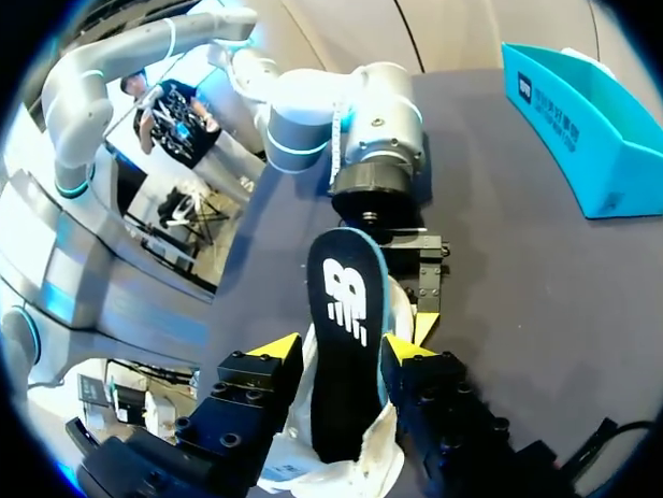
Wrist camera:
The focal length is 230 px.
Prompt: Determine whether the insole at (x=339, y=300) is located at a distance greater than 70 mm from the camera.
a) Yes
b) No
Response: a

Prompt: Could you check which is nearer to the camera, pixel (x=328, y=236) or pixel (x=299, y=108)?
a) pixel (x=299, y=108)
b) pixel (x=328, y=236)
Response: b

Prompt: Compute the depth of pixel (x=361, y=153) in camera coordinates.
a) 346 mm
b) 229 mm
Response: b

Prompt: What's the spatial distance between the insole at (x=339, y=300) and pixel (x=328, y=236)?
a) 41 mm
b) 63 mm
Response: a

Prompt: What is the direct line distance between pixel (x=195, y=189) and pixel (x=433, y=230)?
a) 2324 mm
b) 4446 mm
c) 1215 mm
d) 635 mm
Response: a

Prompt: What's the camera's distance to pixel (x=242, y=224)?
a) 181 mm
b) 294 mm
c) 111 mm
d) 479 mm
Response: d

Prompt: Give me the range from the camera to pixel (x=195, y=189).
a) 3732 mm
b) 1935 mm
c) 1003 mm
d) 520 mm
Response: b

